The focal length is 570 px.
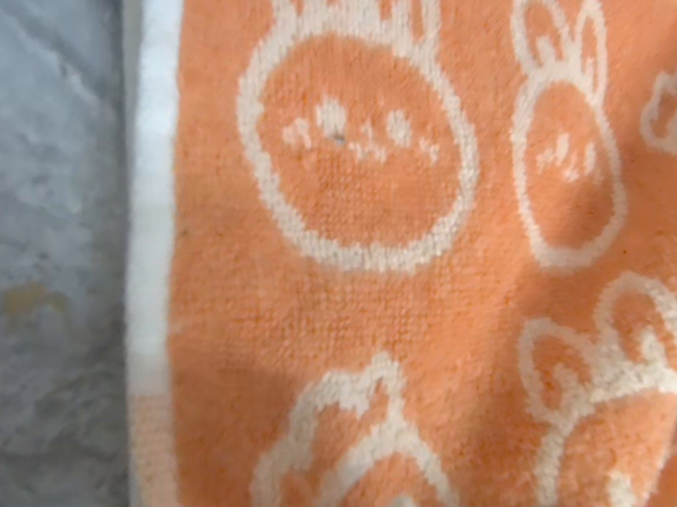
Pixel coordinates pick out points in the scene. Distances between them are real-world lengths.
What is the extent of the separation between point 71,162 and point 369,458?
0.067 meters

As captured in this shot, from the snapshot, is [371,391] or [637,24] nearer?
[371,391]

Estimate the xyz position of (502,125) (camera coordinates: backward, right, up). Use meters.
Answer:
(-0.127, 0.038, 0.027)

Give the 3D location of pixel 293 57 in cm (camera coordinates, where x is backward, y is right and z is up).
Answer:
(-10.3, -0.7, 3.2)

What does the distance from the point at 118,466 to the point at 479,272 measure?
75mm

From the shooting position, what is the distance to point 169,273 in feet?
0.303

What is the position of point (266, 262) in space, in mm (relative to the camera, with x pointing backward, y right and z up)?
(-99, -12, -2)

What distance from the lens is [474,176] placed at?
12.2cm

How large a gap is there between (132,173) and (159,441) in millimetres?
38

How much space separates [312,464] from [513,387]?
48mm

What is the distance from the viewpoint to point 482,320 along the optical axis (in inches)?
4.74

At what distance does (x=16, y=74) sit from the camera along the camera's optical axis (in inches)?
3.44

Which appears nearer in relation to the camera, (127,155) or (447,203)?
(127,155)

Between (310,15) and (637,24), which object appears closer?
(310,15)

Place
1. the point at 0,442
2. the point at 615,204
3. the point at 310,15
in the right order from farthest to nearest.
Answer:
the point at 615,204
the point at 310,15
the point at 0,442

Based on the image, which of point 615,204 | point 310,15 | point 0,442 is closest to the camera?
point 0,442

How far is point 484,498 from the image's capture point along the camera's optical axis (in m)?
0.114

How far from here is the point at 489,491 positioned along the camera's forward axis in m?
0.114

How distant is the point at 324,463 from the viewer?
3.96 inches

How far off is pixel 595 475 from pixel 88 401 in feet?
0.321

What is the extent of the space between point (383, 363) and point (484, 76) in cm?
6.4

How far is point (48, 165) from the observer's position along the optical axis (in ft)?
0.290

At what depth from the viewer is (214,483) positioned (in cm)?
9.2
